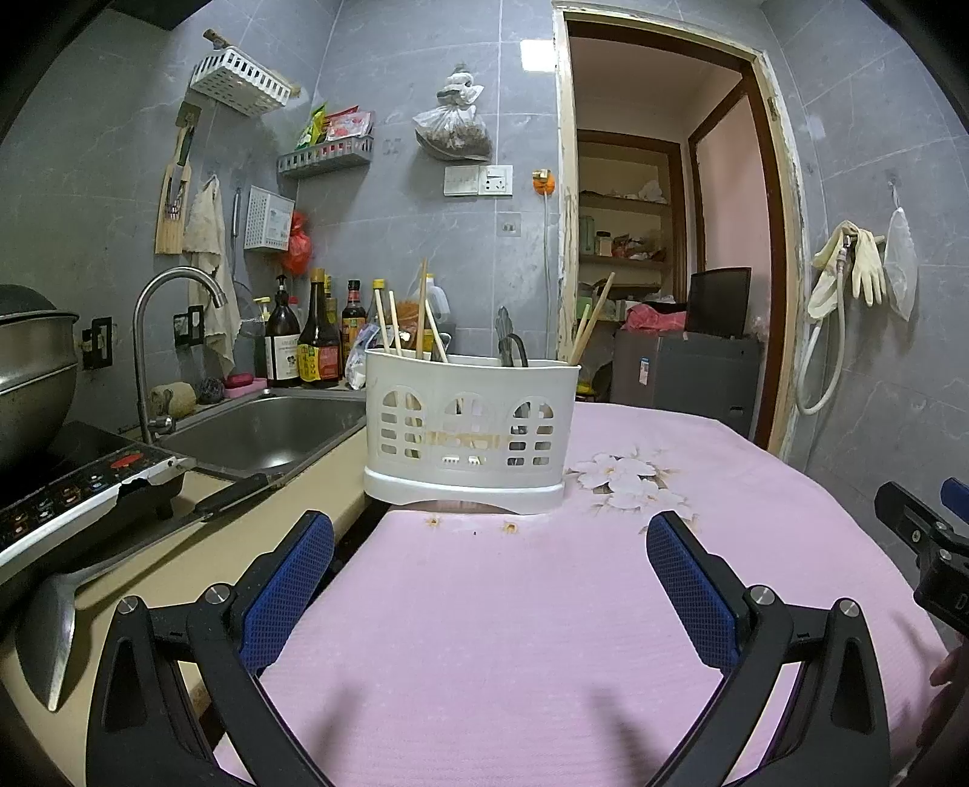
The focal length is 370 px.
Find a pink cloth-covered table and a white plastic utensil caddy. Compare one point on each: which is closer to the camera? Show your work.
Pink cloth-covered table: at (515, 606), depth ≈ 20.3 cm
White plastic utensil caddy: at (470, 433), depth ≈ 29.7 cm
Depths: 20.3 < 29.7
Closer: pink cloth-covered table
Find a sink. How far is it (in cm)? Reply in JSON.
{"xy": [267, 427], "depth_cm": 68.9}
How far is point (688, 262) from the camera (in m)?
1.80
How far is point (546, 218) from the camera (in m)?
0.82
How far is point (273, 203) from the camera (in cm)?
68.7
